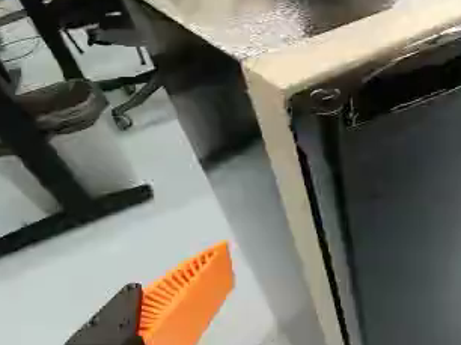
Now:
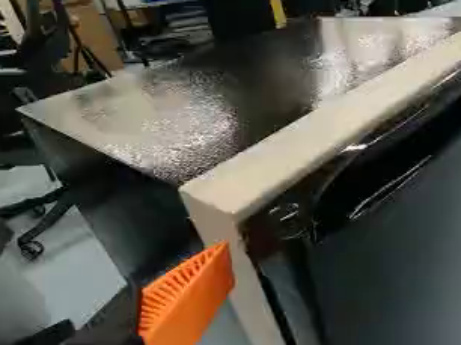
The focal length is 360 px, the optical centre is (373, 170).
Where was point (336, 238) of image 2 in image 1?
[369, 128]
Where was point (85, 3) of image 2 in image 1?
out of view
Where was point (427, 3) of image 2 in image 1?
out of view
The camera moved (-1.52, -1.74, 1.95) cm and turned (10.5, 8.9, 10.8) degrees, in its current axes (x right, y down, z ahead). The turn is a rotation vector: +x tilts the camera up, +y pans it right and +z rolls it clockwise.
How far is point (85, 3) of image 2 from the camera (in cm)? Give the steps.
Match in image 1: out of view, so can't triangulate
Depth ≈ 385.8 cm
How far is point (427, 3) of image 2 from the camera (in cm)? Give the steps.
Match in image 1: out of view, so can't triangulate
Depth ≈ 582.5 cm
